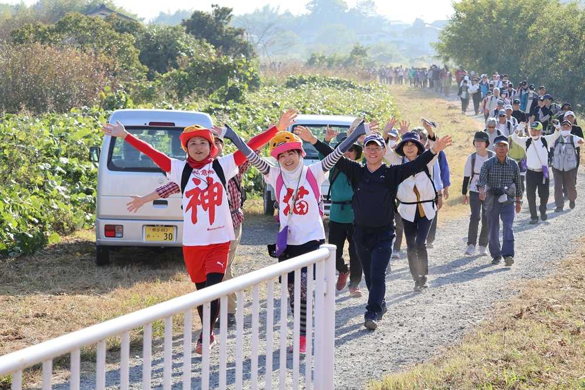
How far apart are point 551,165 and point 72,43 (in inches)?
946

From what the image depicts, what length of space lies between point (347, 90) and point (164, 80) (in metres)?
14.4

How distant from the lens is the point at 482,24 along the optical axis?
5450cm

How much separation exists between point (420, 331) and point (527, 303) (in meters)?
1.28

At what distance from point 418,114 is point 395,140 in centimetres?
2796

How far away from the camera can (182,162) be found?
21.3 ft

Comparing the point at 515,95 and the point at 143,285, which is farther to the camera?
the point at 515,95

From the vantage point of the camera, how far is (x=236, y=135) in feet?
22.7

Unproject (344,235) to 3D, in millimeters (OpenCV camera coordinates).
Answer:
(550, 430, 8719)

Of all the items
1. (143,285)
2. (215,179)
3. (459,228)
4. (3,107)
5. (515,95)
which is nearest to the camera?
(215,179)

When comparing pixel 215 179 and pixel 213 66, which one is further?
pixel 213 66

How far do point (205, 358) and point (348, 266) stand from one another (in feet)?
22.5

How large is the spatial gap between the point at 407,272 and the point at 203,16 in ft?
134

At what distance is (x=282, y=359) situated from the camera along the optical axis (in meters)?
4.10

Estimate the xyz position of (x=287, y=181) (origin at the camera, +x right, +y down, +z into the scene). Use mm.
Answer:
(-40, -109, 6734)

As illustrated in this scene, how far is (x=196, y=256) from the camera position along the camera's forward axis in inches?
253

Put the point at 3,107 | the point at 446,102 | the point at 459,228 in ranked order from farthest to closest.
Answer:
the point at 446,102
the point at 3,107
the point at 459,228

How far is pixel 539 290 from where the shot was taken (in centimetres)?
879

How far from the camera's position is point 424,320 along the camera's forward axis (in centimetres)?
806

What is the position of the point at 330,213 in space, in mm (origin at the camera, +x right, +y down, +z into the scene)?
(407, 193, 8820)

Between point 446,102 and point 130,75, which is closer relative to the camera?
point 130,75

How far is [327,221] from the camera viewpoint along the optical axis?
47.6 ft

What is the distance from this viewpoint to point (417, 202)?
9.14 meters
